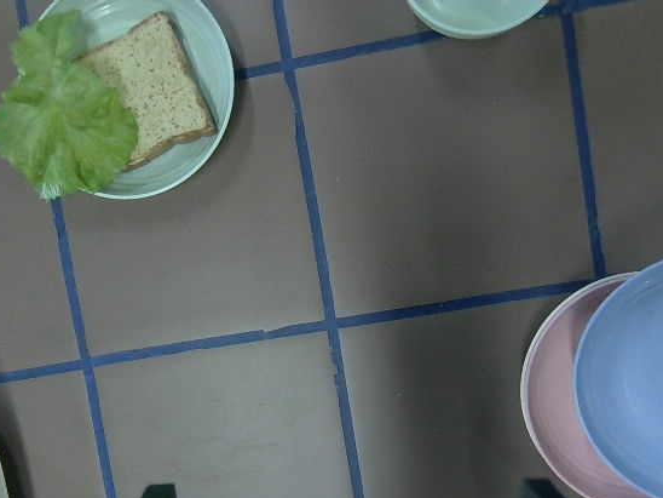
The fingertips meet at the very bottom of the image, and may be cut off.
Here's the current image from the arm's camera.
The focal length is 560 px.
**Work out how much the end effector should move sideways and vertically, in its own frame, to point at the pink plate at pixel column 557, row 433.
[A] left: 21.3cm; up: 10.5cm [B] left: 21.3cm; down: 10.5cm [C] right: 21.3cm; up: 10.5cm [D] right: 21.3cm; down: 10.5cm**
[D]

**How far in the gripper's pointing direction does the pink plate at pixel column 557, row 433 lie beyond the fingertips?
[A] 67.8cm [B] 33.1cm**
[B]

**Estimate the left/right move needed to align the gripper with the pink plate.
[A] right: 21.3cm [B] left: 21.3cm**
[A]

